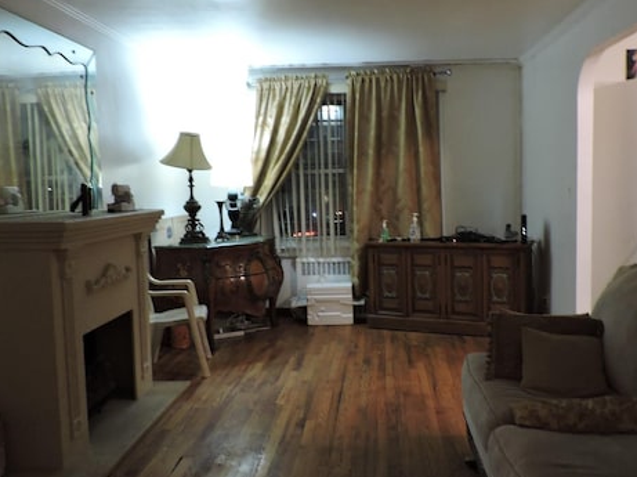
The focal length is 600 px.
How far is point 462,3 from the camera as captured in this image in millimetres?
3672

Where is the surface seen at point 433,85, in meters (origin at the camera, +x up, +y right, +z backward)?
(1.41, 1.06, -5.49)

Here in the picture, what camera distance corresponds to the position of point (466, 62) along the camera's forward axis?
217 inches

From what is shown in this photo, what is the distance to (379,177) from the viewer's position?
5.62m

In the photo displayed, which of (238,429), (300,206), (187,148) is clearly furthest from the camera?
(300,206)

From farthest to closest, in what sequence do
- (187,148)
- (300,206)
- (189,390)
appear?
(300,206)
(187,148)
(189,390)

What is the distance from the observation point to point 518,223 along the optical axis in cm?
565

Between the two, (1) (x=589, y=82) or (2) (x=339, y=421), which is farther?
(1) (x=589, y=82)

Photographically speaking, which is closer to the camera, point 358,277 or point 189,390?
point 189,390

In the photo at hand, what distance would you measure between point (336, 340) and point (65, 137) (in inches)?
103

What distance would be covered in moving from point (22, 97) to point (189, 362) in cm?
225

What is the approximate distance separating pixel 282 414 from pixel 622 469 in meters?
2.06

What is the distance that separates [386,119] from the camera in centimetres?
555

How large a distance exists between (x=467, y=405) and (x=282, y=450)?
3.11ft

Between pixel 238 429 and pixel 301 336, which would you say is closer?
pixel 238 429

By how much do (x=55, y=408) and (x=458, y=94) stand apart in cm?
432

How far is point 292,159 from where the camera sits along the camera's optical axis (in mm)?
5625

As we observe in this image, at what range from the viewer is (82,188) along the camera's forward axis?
122 inches

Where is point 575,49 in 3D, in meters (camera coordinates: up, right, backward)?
(1.29, 1.75, -4.02)

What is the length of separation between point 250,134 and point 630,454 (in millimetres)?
4555

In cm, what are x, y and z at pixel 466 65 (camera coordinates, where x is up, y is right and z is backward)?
(161, 138, -554)

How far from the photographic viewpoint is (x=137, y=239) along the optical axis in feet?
12.0

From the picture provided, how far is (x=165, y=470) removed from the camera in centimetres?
280
